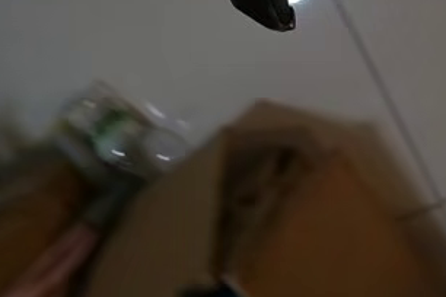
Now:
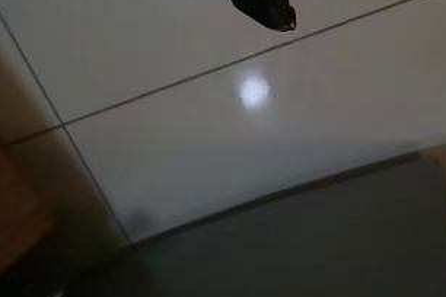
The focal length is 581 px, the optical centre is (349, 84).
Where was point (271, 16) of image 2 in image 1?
on the gripper
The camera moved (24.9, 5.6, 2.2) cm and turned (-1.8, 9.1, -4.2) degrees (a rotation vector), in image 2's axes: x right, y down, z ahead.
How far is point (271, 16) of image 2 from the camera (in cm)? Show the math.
In image 1: it moves with the camera, so can't triangulate
Estimated depth ≈ 9.9 cm
